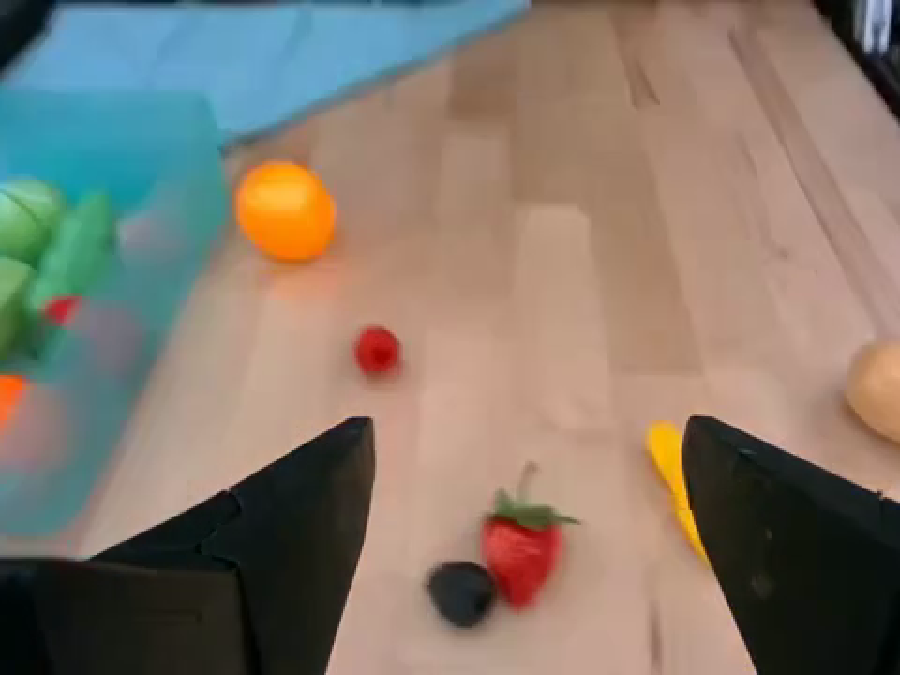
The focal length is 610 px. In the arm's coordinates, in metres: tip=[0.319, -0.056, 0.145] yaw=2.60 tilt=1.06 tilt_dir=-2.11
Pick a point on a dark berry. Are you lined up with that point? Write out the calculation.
Dark berry: pixel (458, 591)
Going straight down, the gripper lands at: (491, 668)
Gap right in the image: about -0.013 m
Gap up in the image: about 0.023 m
Image right, in the arm's axes = (cos(yaw), sin(yaw)) = (cos(2.60), sin(2.60)) = (-0.857, 0.516)
Image up, in the arm's axes = (-sin(yaw), cos(yaw)) = (-0.516, -0.857)
Move = gap right * image right + gap up * image up = -0.013 * (-0.857, 0.516) + 0.023 * (-0.516, -0.857) = (-0.001, -0.026) m
New position = tip + move = (0.319, -0.056) + (-0.001, -0.026) = (0.318, -0.082) m
Length of the move = sqrt((-0.001)^2 + (-0.026)^2) = 0.026 m
Lined up (within 0.02 m)? 0.026 >= 0.02, so no
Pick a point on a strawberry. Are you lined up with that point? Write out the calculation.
Strawberry: pixel (518, 550)
Going straight down, the gripper lands at: (491, 668)
Gap right in the image: about 0.011 m
Gap up in the image: about 0.034 m
Image right, in the arm's axes = (cos(yaw), sin(yaw)) = (cos(2.60), sin(2.60)) = (-0.857, 0.516)
Image up, in the arm's axes = (-sin(yaw), cos(yaw)) = (-0.516, -0.857)
Move = gap right * image right + gap up * image up = 0.011 * (-0.857, 0.516) + 0.034 * (-0.516, -0.857) = (-0.027, -0.023) m
New position = tip + move = (0.319, -0.056) + (-0.027, -0.023) = (0.292, -0.079) m
Length of the move = sqrt((-0.027)^2 + (-0.023)^2) = 0.035 m
Lined up (within 0.02 m)? 0.035 >= 0.02, so no
